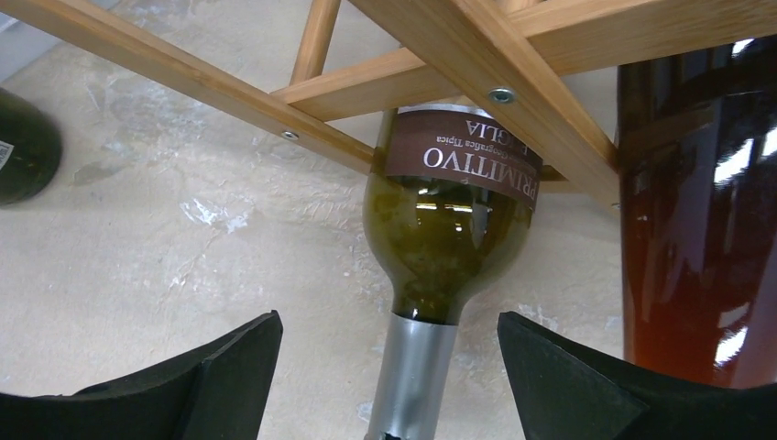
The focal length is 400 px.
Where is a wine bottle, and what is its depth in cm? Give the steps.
Location: (30, 141)
Edge pixels: (31, 104), (31, 196)
Apparent span = 196 - 104 = 92 px
Actual span ≈ 5.7 cm
Distance = focal length · actual span / apparent span = 400 · 5.7 / 92 = 24.8 cm
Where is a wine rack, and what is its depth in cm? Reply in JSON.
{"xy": [486, 48], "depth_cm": 8.7}
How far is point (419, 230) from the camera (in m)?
0.158
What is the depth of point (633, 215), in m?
0.125
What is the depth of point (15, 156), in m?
0.226
